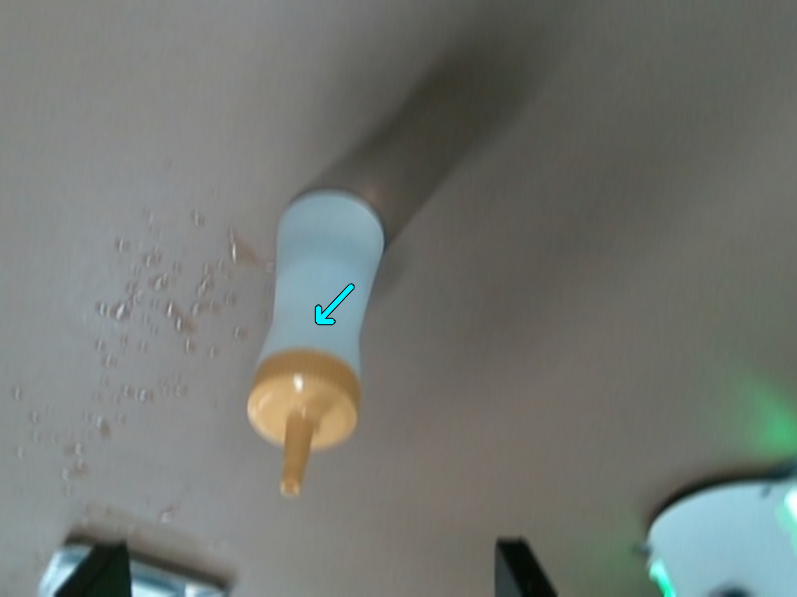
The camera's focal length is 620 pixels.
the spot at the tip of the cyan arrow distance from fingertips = 16.2 cm.
